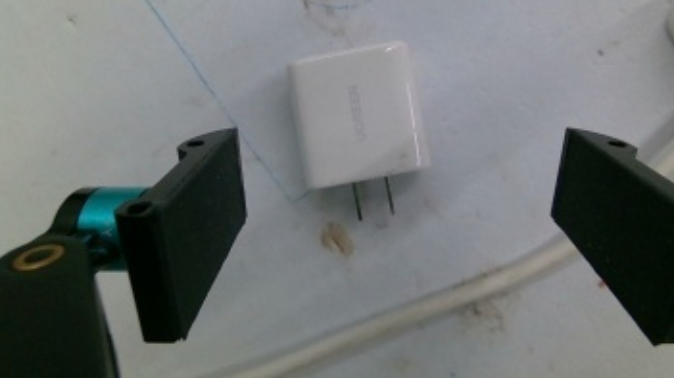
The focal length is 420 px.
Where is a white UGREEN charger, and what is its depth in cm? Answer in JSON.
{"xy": [356, 104], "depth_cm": 15.1}
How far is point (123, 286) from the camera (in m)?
0.18
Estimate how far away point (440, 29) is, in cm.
18.0
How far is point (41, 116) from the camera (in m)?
0.18
